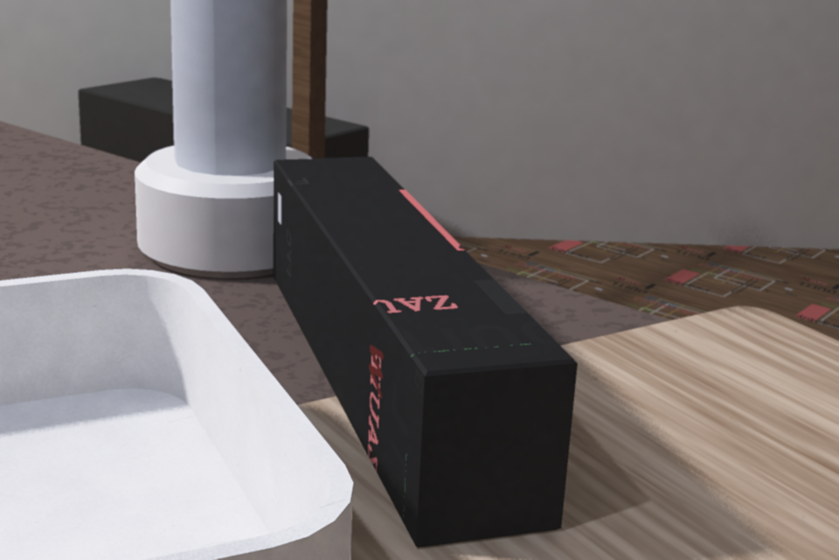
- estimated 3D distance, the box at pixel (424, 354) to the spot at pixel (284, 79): 19.9 cm
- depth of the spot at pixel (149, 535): 27.2 cm
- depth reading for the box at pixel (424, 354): 27.1 cm
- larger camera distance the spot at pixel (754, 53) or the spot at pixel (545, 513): the spot at pixel (754, 53)
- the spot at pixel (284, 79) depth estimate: 44.1 cm
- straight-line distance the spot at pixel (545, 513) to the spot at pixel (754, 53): 274.0 cm
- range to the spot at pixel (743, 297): 267.5 cm
